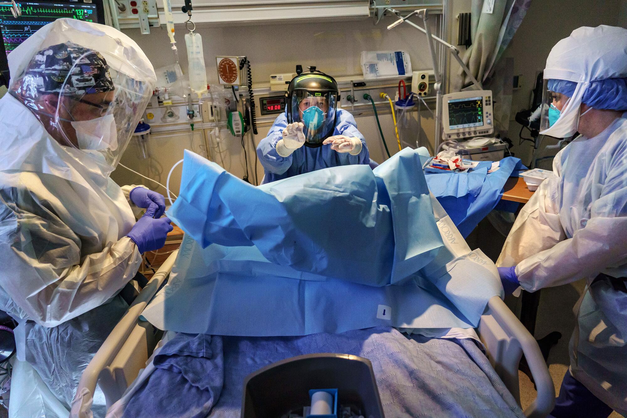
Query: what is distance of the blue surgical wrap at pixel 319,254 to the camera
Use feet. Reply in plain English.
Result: The depth is 4.2 ft.
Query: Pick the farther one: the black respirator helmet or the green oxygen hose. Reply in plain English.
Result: I think the green oxygen hose.
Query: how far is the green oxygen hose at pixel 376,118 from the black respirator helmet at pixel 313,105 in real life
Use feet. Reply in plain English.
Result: Straight line: 3.4 ft.
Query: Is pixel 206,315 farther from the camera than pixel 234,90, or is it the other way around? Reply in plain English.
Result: Pixel 234,90 lies farther out.
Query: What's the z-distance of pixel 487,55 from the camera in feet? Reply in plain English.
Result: Approximately 8.4 ft.
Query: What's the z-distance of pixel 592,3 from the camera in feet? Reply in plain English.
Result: It's roughly 9.6 ft from the lens.
